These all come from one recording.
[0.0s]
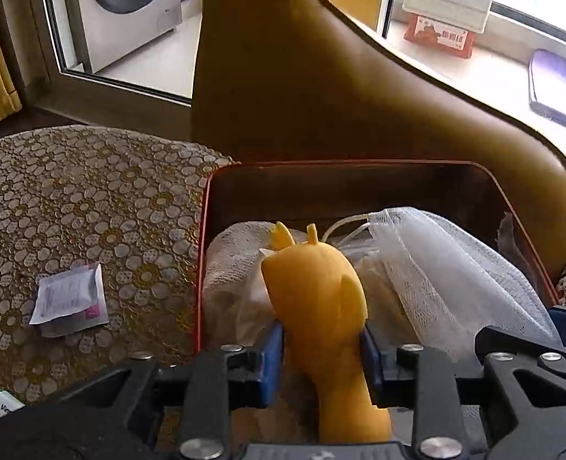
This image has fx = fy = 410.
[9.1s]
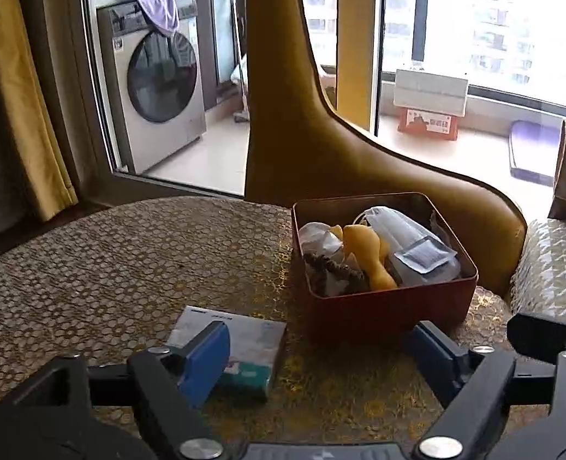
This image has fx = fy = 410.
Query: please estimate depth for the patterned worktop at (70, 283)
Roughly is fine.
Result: Depth: 49 cm.
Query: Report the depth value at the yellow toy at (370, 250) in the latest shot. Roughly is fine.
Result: About 42 cm from the camera.
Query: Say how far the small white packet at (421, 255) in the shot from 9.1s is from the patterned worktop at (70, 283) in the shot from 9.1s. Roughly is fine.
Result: Around 44 cm, point to point.
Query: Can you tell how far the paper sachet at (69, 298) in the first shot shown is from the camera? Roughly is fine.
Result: I'd say 22 cm.
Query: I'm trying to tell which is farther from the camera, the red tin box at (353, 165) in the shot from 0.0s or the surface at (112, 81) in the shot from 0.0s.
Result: I'd go with the surface at (112, 81) in the shot from 0.0s.
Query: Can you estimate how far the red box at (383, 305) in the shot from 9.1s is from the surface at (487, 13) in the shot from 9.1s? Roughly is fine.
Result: Approximately 224 cm.
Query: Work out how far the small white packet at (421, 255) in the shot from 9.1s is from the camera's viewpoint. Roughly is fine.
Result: The small white packet at (421, 255) in the shot from 9.1s sits about 40 cm away.
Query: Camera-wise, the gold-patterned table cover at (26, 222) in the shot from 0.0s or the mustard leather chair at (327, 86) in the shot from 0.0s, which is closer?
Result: Pretty sure it's the gold-patterned table cover.
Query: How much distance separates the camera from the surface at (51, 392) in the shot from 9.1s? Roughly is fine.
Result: Maybe 8 cm.
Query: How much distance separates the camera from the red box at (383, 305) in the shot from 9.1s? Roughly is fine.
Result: It's 37 cm away.
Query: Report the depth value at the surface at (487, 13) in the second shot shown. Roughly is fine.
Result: 186 cm, roughly.
